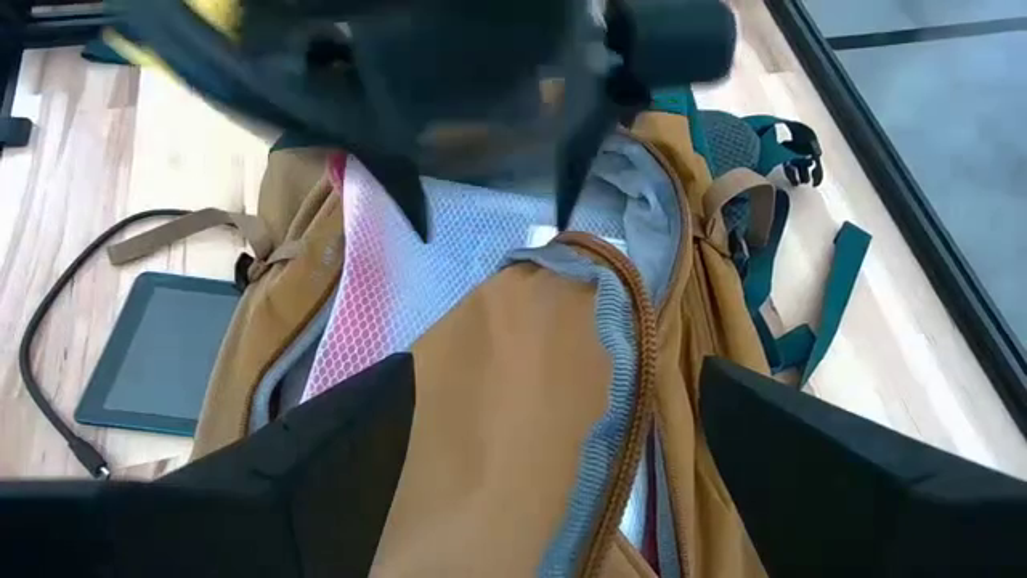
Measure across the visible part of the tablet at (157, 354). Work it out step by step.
Physical size ≈ 10.8 cm
Endpoints: (132, 427), (184, 277)
Size in the image = √((184 - 132)² + (427 - 277)²) = 159 px
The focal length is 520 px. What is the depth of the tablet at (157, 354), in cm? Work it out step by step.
Depth = focal length × physical size / size in the image = 520 × 10.8 / 159 = 35.3 cm
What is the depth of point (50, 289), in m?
0.370
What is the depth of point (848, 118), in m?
0.481
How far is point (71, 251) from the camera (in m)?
0.386
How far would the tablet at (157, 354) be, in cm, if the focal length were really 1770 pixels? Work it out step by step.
Depth = focal length × physical size / size in the image = 1770 × 10.8 / 159 = 120.2 cm
